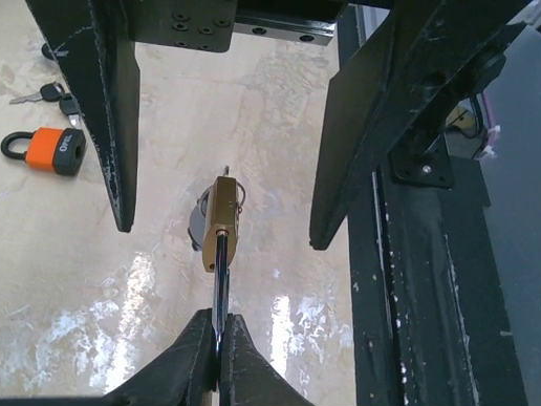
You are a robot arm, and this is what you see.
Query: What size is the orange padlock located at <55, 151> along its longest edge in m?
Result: 0.074 m
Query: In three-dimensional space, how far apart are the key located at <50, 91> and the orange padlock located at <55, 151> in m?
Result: 0.095 m
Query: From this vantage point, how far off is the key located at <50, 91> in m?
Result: 0.415 m
